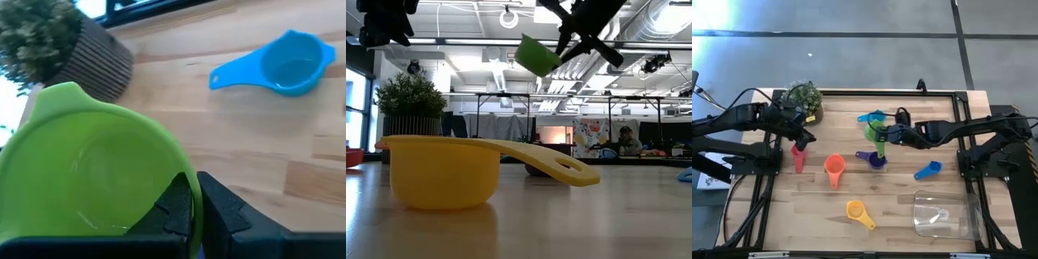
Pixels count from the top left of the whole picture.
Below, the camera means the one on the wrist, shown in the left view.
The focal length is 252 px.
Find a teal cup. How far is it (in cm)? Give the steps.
Location: (282, 63)
Edge pixels: (261, 47), (286, 95)
Apparent span = √((286 - 261)² + (95 - 47)²) = 54 px
Actual span ≈ 6.2 cm
Depth = focal length × actual span / apparent span = 252 × 6.2 / 54 = 28.9 cm
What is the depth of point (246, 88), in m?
0.323
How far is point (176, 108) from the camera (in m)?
0.379
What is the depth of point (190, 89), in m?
0.373
